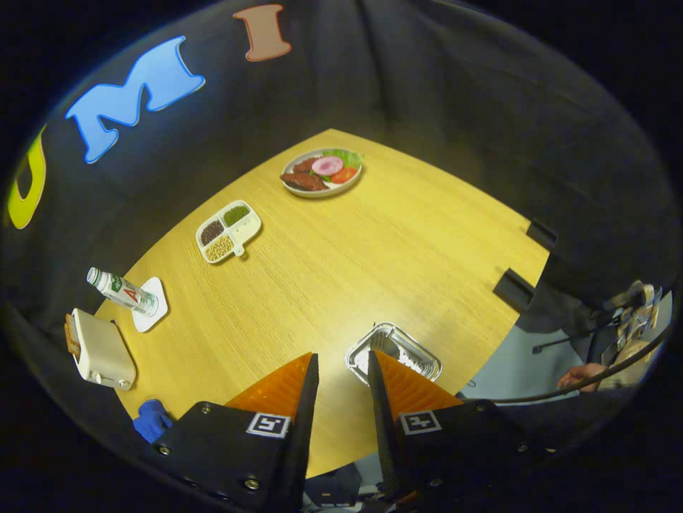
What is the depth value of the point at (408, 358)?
Its depth is about 28.7 cm.
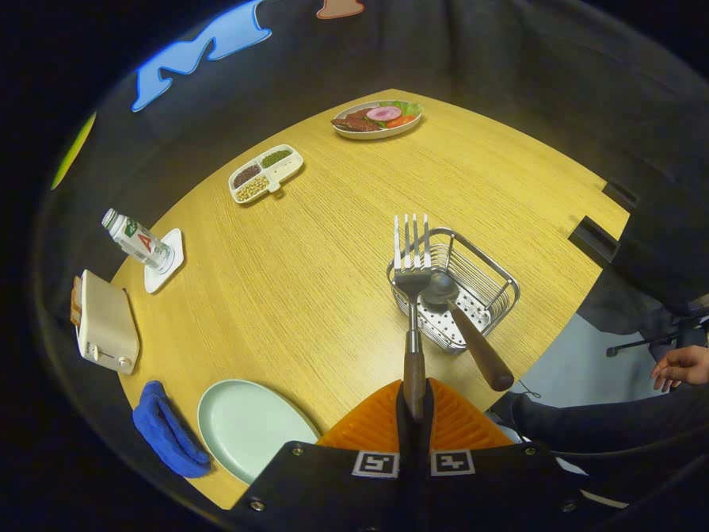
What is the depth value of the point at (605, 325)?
Its depth is about 79.2 cm.
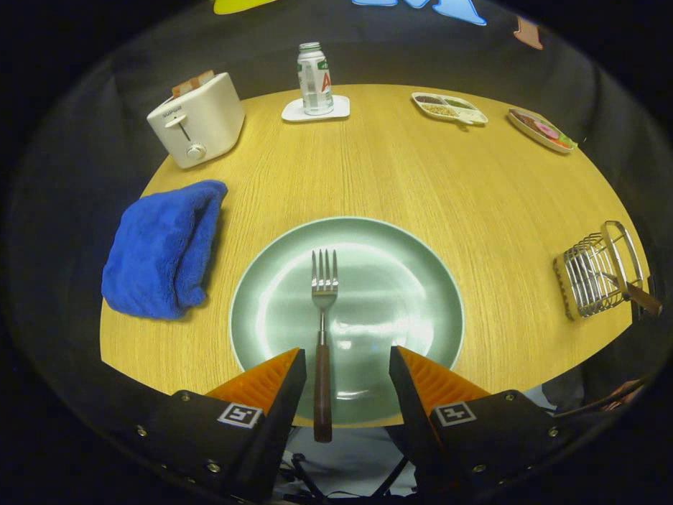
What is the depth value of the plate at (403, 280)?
Its depth is about 20.2 cm.
